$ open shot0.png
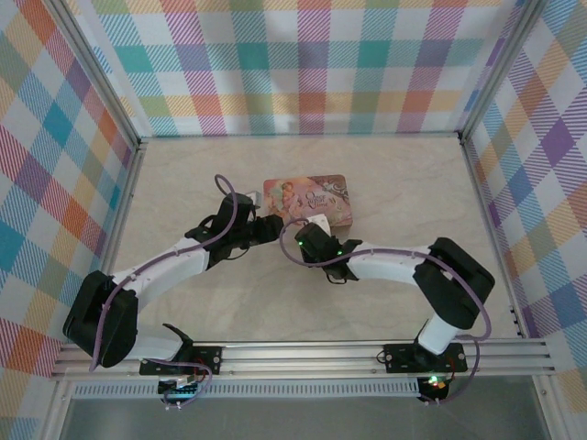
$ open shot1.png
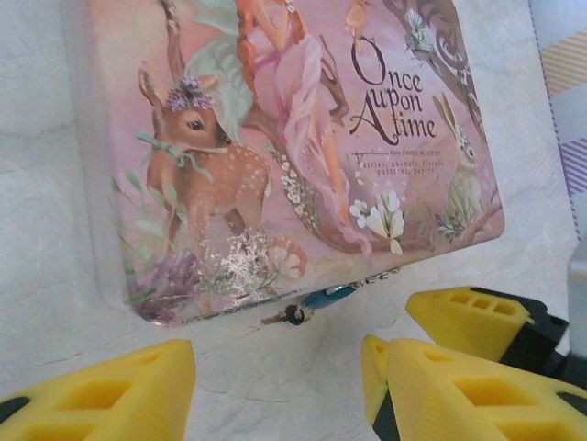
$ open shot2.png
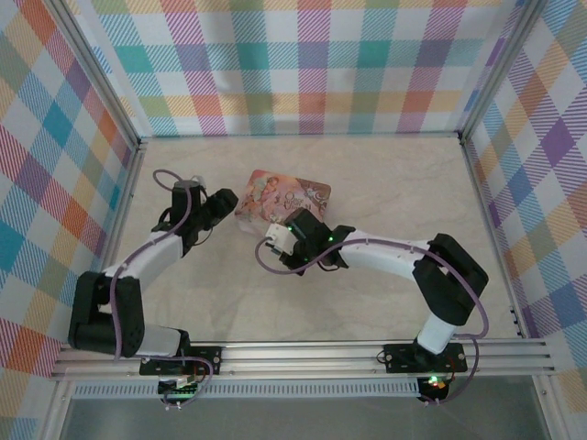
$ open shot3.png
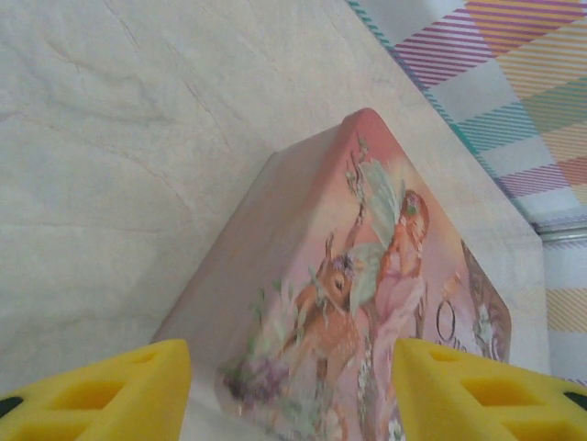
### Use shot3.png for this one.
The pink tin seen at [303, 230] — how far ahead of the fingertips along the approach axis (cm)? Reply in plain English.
7.4 cm along the approach axis.

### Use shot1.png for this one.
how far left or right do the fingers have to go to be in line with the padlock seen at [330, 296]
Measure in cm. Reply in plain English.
2.6 cm to the right to line up with the padlock seen at [330, 296].

